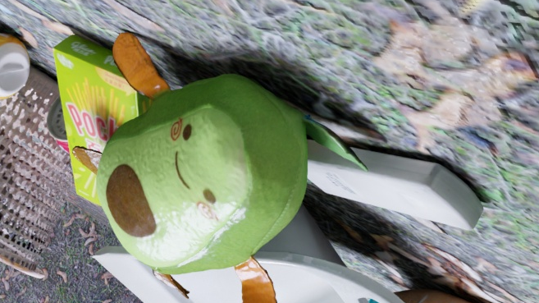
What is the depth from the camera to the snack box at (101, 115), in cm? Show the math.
Edges: (72, 35), (97, 205)
Real size parallel to the image plane ≈ 14.1 cm
Size in pixels = √((97 − 72)² + (205 − 35)²) = 172 px
Focal length ≈ 750 px
Distance = focal length × real size / size in pixels = 750 × 14.1 / 172 = 61.5 cm
